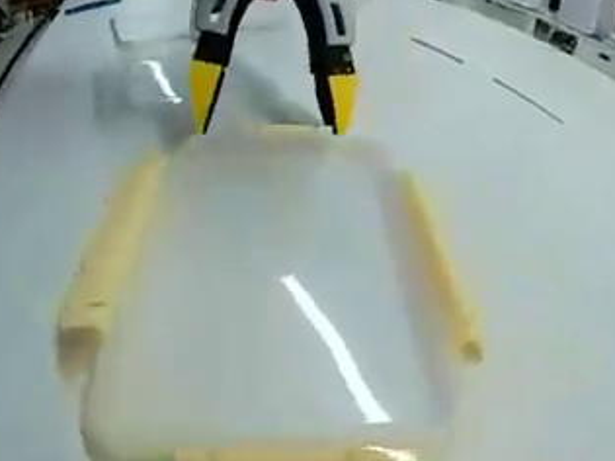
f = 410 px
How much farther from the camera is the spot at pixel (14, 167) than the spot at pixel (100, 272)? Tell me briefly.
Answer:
Roughly 8.7 cm farther from the camera.
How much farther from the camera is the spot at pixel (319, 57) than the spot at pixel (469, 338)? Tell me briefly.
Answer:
Roughly 10.0 cm farther from the camera.
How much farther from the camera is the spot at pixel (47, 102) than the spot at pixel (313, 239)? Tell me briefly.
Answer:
Roughly 15.9 cm farther from the camera.
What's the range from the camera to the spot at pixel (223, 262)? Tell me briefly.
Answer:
Maybe 18.8 cm.
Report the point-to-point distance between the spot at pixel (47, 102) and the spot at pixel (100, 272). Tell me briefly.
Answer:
About 30.5 cm apart.
